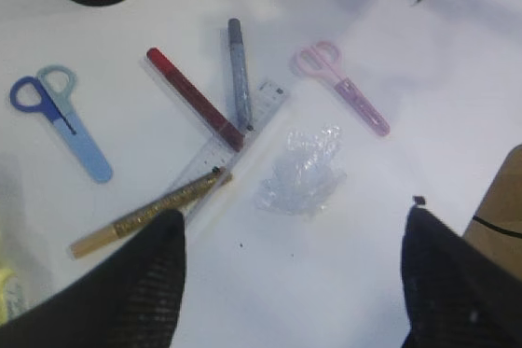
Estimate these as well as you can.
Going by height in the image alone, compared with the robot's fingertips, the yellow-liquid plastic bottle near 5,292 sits lower.
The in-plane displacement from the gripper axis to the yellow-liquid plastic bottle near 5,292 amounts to 17 cm to the left and 13 cm down.
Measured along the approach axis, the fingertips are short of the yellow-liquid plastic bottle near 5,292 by 12 cm.
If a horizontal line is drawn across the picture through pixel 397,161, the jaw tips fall below it.
